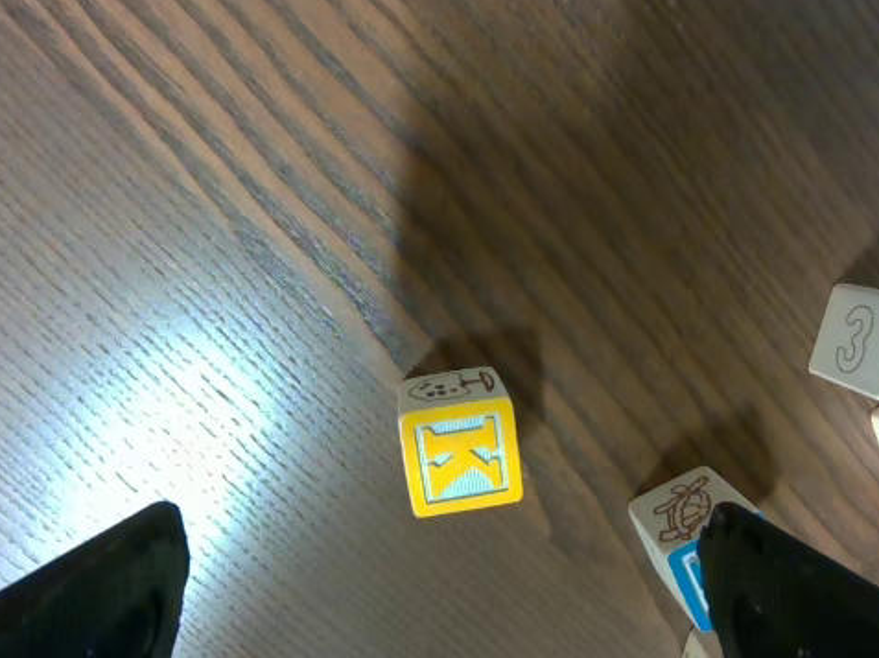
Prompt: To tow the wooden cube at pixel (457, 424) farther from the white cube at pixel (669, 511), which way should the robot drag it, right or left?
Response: left

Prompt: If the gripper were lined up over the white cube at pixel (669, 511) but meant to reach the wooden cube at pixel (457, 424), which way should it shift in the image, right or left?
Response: left

